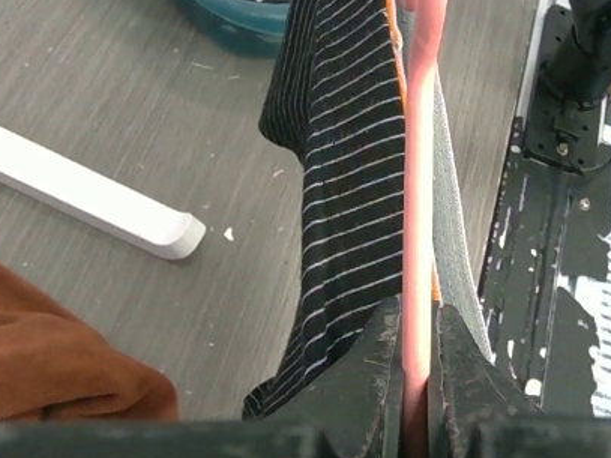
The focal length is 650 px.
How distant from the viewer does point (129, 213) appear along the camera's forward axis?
46.5 centimetres

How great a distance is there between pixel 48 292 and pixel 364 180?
0.347m

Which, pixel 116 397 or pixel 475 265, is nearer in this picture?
pixel 116 397

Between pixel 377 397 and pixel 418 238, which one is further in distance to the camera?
pixel 418 238

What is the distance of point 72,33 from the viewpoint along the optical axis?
55.1 centimetres

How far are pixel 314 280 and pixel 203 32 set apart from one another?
1.475ft

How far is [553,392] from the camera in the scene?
1.513 ft

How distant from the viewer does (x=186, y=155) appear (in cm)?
51.4

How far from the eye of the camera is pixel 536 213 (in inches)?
21.02

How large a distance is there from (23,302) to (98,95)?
0.172 meters

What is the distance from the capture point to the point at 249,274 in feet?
1.568

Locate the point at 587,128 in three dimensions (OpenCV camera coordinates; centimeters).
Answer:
(26.4, -9.5, 57.5)

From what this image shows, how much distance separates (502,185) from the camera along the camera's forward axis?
54.3 cm

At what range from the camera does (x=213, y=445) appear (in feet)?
0.115

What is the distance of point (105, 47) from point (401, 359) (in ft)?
1.645

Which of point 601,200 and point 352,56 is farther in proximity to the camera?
point 601,200

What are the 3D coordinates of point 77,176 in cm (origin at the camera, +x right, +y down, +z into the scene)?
(-15.1, -3.5, 47.3)

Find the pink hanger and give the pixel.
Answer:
(428,26)
